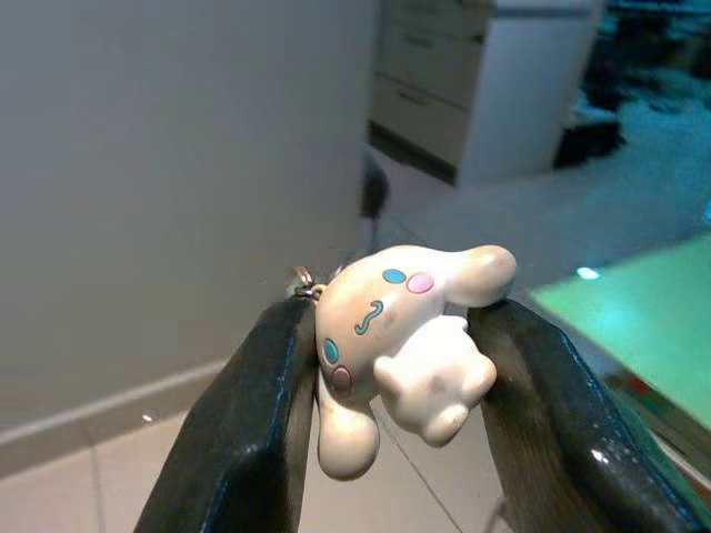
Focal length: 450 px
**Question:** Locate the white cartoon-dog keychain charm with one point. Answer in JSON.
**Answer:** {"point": [407, 332]}

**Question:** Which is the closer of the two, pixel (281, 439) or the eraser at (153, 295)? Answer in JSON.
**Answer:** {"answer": null}

